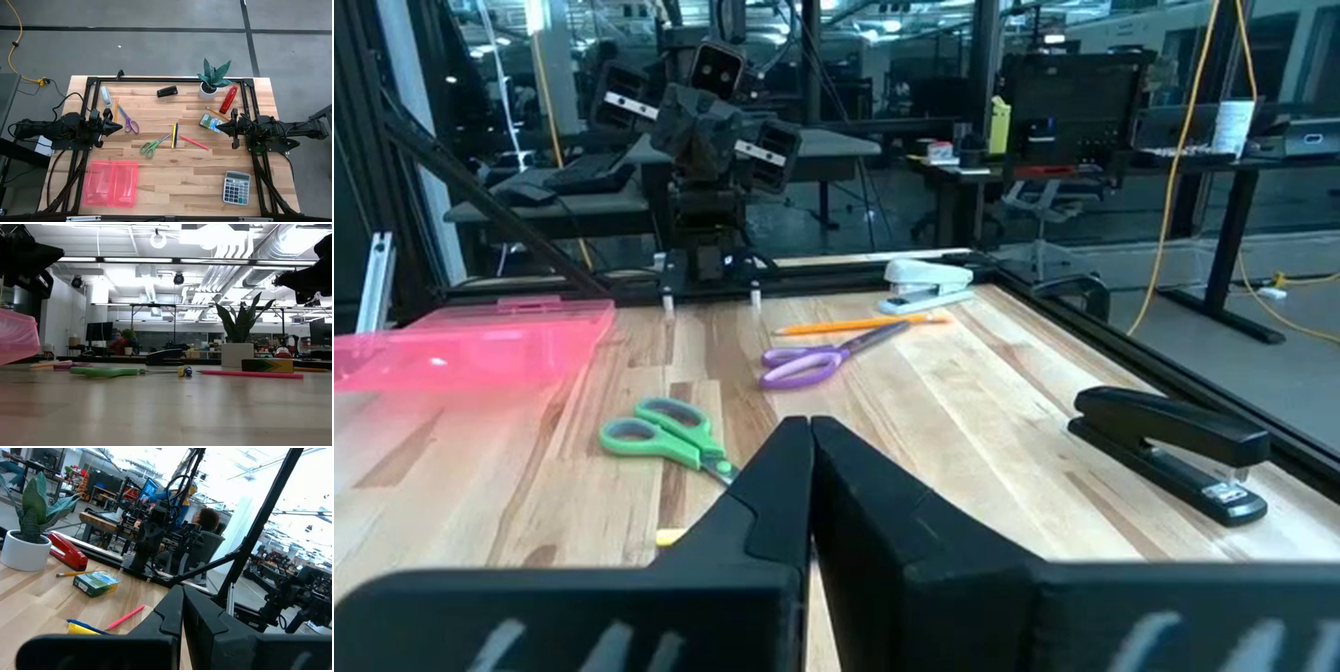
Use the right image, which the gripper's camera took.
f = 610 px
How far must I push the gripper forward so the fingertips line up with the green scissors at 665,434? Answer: 302 millimetres.
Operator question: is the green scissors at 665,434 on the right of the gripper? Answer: no
